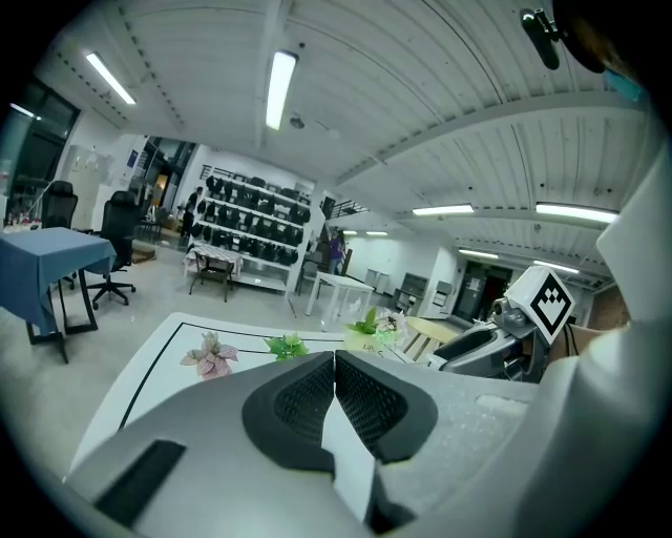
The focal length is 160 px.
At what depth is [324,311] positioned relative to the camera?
303.4 cm

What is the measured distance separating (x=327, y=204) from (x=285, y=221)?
3783 mm

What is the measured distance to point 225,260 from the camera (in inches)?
74.45

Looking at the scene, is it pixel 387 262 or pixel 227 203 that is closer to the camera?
pixel 227 203

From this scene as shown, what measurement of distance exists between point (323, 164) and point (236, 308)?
3.191m

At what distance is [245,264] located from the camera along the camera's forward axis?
3.440 metres

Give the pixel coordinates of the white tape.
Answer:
(348, 462)

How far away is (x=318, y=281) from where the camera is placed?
8.272 ft

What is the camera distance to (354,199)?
3.797 metres

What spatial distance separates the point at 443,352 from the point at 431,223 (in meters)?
4.930

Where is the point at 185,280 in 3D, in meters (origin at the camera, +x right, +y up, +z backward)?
(-2.515, -0.150, -2.112)

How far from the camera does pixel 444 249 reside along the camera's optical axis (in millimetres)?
4307

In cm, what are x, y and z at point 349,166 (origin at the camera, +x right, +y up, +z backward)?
(31.2, 210.1, -283.5)

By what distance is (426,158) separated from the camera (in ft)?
6.118

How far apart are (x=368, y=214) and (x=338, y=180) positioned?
1968mm

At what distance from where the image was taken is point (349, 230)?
5.848 metres

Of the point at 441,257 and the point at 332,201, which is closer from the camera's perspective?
the point at 441,257
